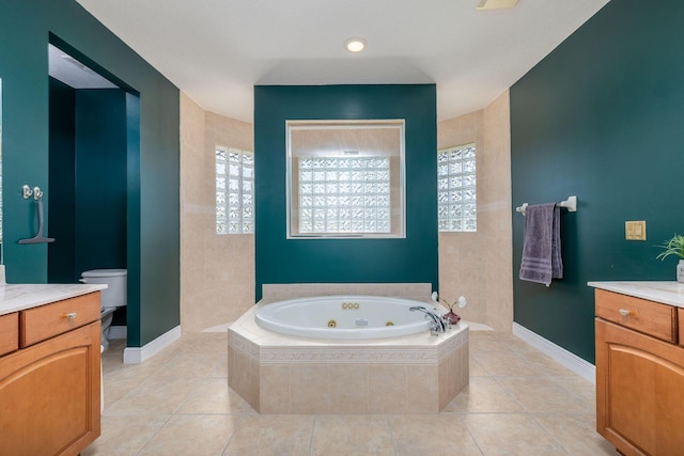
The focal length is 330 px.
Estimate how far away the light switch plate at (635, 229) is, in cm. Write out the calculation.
Edge pixels: (624, 230), (646, 230)
Actual size ≈ 12.7 cm
Size in the image = 646 − 624 = 22 px
Distance from the camera = focal length × actual size ÷ size in the image = 330 × 12.7 ÷ 22 = 190.5 cm
